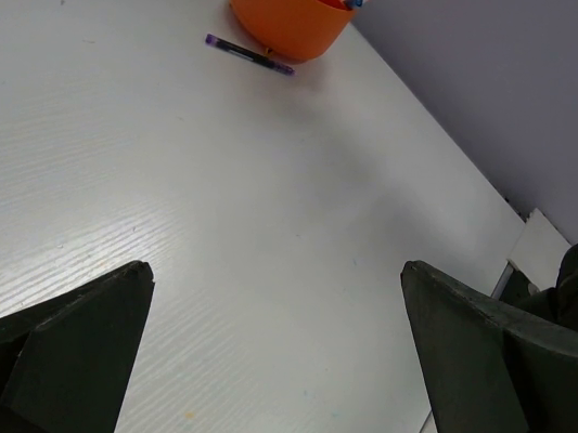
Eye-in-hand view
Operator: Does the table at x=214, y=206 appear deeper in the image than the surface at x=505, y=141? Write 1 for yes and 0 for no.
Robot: 0
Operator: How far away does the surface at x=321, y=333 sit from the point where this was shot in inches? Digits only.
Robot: 13.7
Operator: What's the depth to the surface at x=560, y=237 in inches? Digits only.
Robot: 26.9
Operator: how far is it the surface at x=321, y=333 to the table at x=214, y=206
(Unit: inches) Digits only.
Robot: 5.5
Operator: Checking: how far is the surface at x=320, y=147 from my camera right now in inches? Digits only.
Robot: 19.0
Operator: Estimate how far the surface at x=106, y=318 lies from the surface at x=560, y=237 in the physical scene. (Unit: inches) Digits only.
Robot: 29.6
